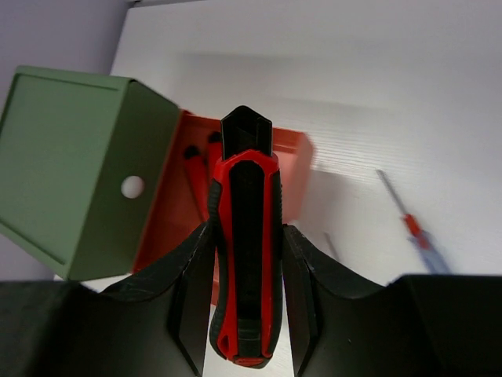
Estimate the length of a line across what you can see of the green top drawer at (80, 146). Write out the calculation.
True size ≈ 18.4 cm
Edges: (44, 262), (103, 75)
Size in pixels = √((103 - 44)² + (262 - 75)²) = 196 px
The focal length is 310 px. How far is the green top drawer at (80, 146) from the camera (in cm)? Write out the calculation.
Distance = focal length × true size / size in pixels = 310 × 18.4 / 196 = 29.1 cm
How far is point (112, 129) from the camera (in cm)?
26.9
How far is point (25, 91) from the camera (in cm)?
35.4
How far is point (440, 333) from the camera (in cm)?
3.0
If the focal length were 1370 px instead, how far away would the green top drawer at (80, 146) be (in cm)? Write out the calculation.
Distance = focal length × true size / size in pixels = 1370 × 18.4 / 196 = 128.6 cm
